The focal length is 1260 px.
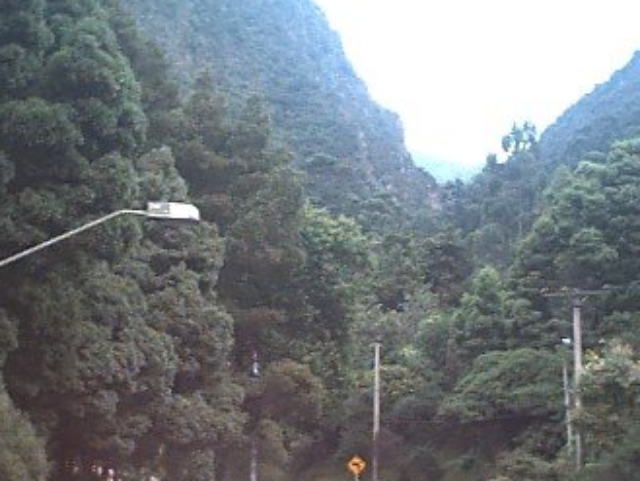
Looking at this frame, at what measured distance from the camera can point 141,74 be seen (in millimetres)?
29921

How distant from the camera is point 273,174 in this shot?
32.0 meters

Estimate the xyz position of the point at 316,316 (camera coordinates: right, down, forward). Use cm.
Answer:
(-10, 204, 3389)

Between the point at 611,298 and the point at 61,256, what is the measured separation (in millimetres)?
25904

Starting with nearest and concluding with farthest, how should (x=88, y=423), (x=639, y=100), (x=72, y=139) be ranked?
(x=72, y=139) < (x=88, y=423) < (x=639, y=100)

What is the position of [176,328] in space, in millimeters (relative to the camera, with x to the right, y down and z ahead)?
(-2912, 1771, 25518)

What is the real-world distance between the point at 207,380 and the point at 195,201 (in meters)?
6.13

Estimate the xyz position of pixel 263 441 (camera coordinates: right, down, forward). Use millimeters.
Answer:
(-1407, 4999, 31423)

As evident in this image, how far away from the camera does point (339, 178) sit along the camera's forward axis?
128 ft

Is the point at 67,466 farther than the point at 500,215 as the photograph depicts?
No

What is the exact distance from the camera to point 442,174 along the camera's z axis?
179 ft

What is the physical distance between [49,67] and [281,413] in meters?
16.1

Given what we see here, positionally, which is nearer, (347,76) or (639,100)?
(347,76)

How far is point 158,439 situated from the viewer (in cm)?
2453

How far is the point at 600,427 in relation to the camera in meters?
30.6

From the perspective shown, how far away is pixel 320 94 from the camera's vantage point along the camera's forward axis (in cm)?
3971

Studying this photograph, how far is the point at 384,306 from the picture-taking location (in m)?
48.5

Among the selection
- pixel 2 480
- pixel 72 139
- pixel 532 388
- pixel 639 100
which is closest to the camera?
pixel 2 480

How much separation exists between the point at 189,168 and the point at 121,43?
4264 mm

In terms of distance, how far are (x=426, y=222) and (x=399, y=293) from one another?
3.17 metres

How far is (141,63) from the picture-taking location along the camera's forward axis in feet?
97.5

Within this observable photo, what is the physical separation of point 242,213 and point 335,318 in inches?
181

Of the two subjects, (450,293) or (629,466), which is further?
(450,293)
